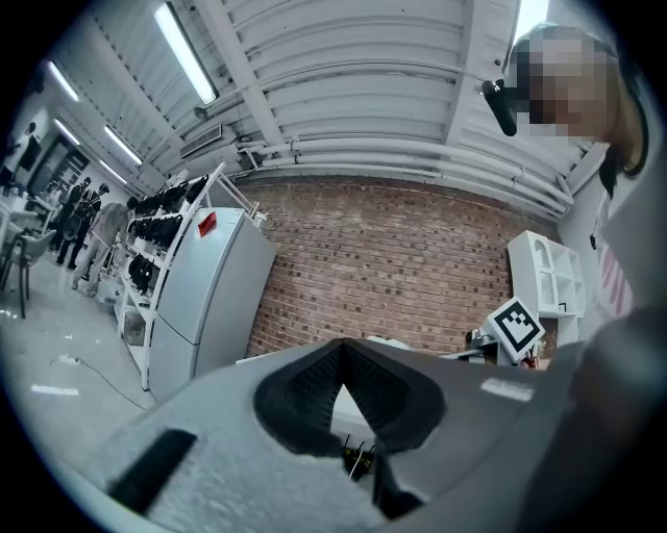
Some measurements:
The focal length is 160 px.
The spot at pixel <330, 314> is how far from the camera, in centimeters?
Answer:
114.6 centimeters.
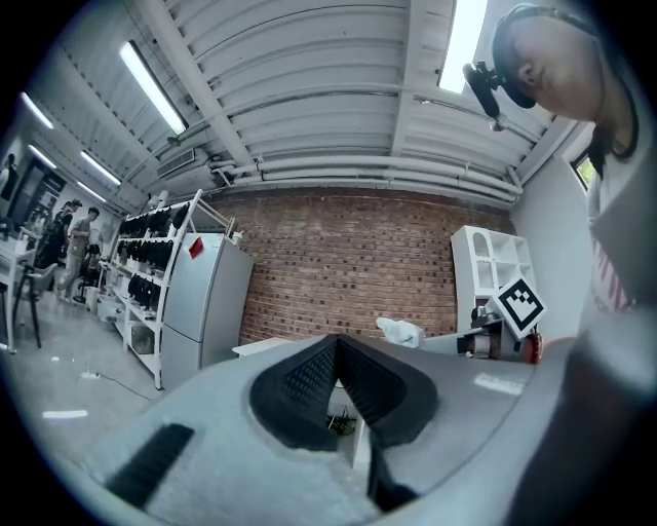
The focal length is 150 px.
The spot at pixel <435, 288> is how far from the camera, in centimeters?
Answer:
133.2 centimeters.
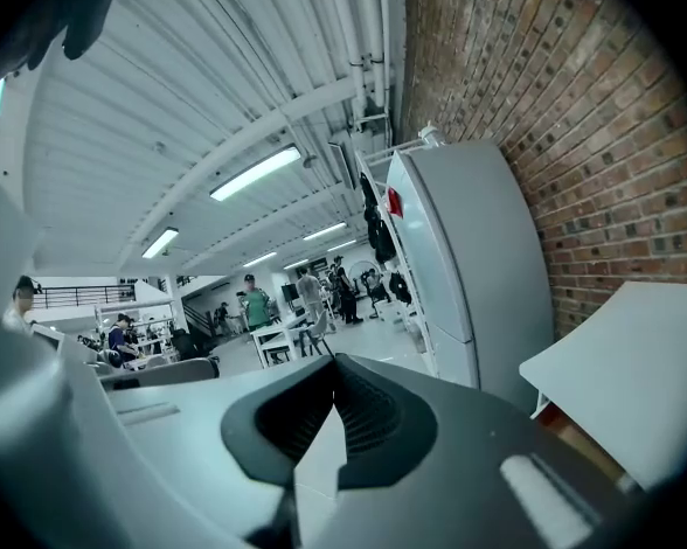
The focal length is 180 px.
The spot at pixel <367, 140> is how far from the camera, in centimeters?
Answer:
176.0 centimeters.
